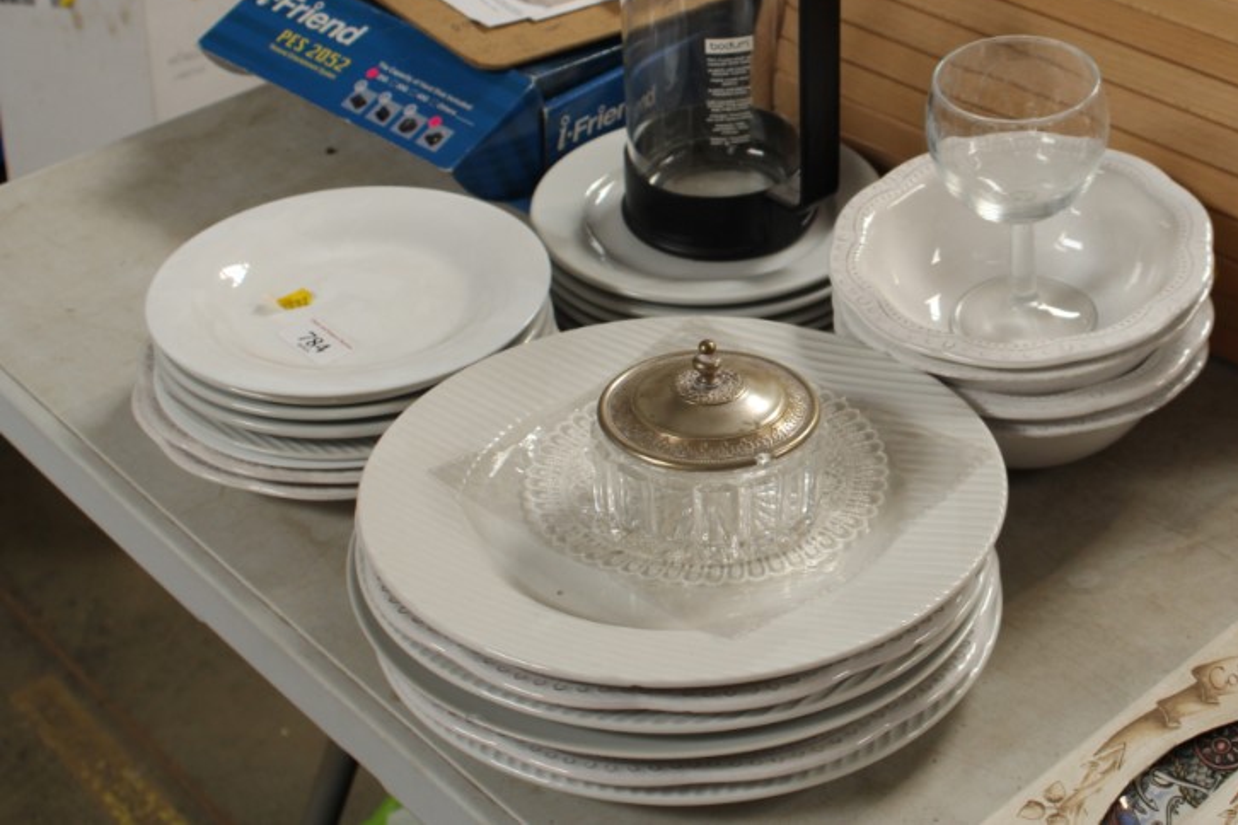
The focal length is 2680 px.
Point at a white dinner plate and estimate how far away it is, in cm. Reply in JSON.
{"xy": [781, 607], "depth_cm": 102.4}
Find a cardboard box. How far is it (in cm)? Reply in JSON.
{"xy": [420, 80], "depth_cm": 131.8}
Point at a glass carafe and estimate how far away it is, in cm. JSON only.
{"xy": [723, 58], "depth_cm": 124.5}
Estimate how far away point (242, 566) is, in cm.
109.8
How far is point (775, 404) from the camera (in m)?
1.03
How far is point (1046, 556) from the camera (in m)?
1.11
